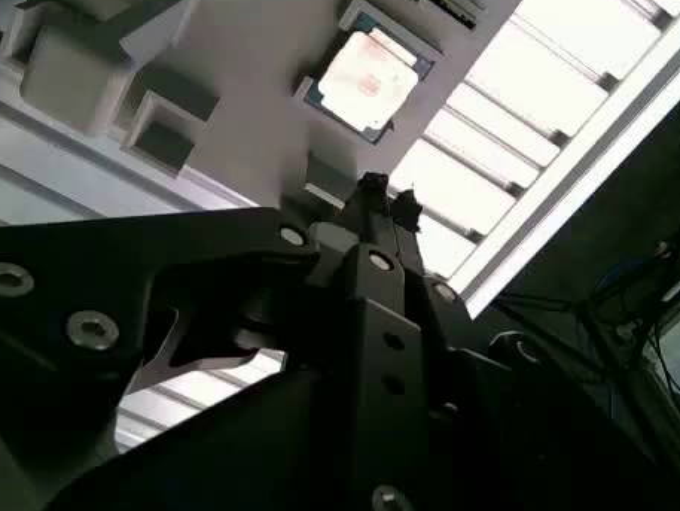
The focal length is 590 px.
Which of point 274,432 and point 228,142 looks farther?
point 228,142

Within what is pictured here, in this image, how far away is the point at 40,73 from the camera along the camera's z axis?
18.7 cm

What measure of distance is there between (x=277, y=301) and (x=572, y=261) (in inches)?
54.66

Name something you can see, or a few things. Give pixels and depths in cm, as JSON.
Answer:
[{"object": "cpu", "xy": [366, 81], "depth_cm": 31.4}]

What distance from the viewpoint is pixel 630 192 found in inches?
51.13

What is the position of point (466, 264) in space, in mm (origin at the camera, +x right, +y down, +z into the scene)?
(85, 6, 400)

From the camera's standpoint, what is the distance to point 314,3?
30.7 cm

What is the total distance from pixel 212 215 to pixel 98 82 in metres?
0.11

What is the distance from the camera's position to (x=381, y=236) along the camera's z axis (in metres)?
0.14

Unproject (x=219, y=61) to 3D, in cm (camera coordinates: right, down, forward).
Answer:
(-6.6, -10.6, 32.2)

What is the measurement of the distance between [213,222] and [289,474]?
2.05 inches

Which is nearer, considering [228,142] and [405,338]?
[405,338]

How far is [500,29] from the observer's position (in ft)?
1.03

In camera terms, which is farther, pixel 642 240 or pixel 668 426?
pixel 642 240

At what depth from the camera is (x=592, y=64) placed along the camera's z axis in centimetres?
33.0

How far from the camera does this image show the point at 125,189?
371 millimetres

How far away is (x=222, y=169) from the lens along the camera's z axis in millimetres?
357

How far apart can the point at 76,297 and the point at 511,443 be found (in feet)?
0.20
